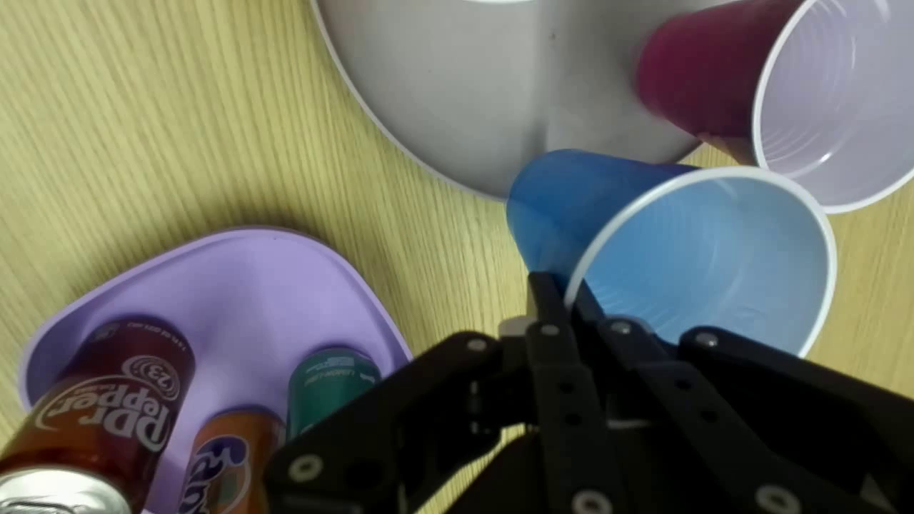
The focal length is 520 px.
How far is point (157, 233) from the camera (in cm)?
27.3
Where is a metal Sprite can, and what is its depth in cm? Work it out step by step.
Position in the image: (328, 386)
Edges: (288, 405), (365, 354)
Size in the image = sqrt((365 - 288)^2 + (405 - 354)^2) = 92 px
Actual size: about 5.1 cm
Depth = focal length * actual size / size in the image = 520 * 5.1 / 92 = 28.8 cm
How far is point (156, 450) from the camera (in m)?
0.233
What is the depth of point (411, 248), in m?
0.311
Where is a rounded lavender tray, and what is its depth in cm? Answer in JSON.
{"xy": [278, 279], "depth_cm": 29.4}
